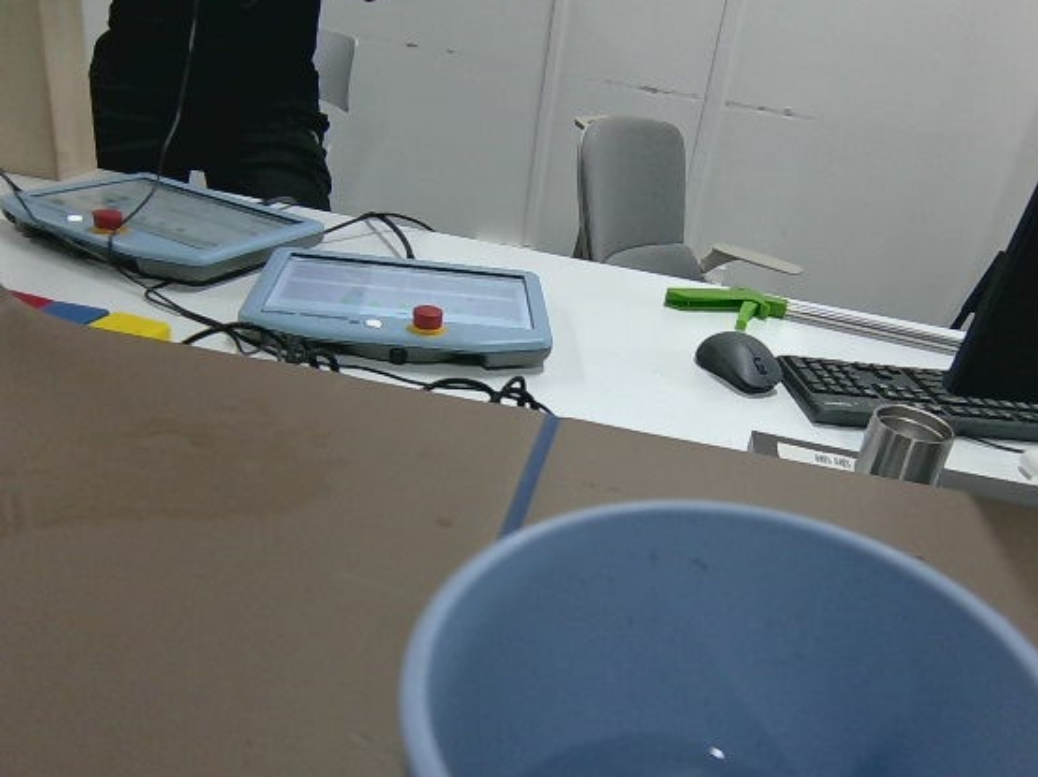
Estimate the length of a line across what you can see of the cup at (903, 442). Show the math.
Real size ≈ 5.3 cm
Opposite edges: (866, 434), (946, 452)
Apparent size = √((946 − 866)² + (452 − 434)²) = 82 px
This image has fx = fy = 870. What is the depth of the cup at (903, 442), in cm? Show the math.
Distance from the camera = focal length × real size / apparent size = 870 × 5.3 / 82 = 56.2 cm
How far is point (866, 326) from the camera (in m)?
1.159
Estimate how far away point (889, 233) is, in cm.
236.7
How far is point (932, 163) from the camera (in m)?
2.277
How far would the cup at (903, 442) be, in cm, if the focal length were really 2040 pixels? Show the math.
Distance from the camera = focal length × real size / apparent size = 2040 × 5.3 / 82 = 131.9 cm
